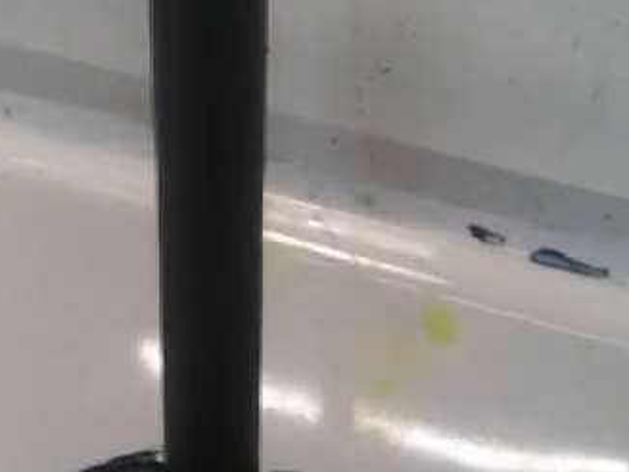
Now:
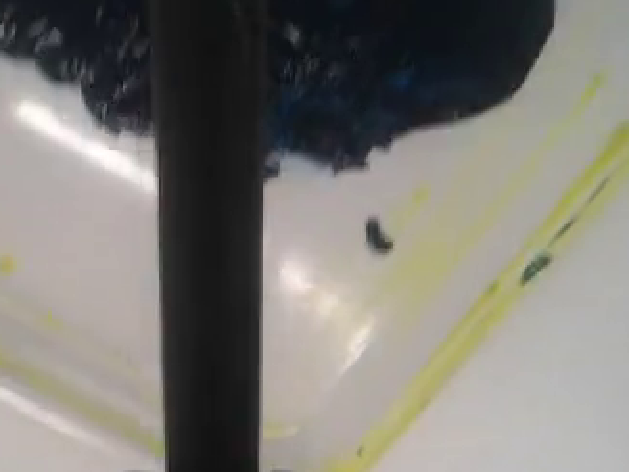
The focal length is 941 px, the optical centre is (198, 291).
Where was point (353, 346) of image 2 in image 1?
out of view
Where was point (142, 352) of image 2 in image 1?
out of view
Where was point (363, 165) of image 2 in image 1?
out of view
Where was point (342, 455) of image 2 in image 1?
out of view
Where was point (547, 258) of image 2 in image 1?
out of view
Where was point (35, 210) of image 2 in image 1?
out of view
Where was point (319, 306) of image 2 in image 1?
out of view
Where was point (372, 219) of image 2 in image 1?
out of view
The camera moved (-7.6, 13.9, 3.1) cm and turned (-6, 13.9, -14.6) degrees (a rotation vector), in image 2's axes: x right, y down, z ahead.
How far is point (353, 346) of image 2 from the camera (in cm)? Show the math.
In image 1: out of view, so can't triangulate
Estimated depth: about 24.1 cm
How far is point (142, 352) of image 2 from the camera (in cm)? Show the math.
In image 1: out of view, so can't triangulate
Estimated depth: about 24.9 cm
